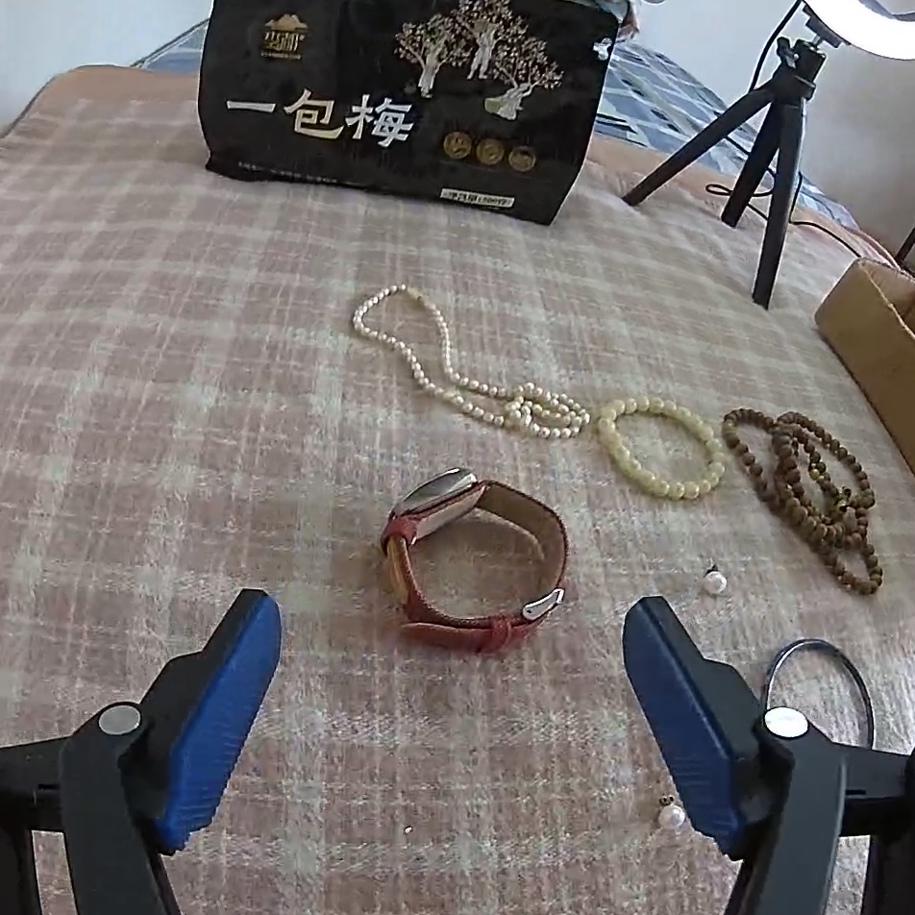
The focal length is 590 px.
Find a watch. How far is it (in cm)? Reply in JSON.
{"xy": [457, 490], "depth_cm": 18.9}
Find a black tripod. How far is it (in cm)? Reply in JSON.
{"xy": [793, 83], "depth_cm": 30.6}
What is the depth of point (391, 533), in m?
0.179
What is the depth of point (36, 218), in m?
0.262
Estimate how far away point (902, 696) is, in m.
0.194
